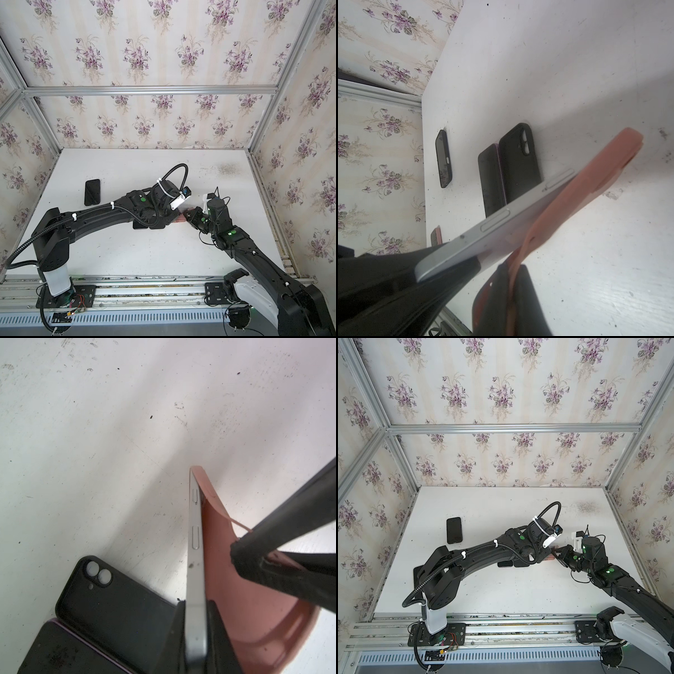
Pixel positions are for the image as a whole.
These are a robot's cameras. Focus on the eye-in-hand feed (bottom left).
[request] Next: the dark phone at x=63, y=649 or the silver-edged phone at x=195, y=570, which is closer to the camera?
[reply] the silver-edged phone
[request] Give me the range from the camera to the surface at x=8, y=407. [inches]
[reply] 12.3 inches
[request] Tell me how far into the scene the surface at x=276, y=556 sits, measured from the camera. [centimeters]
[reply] 8.4 centimeters
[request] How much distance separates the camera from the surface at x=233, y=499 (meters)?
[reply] 0.221 meters
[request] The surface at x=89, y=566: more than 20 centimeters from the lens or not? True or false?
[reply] true
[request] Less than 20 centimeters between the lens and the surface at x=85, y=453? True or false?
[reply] false
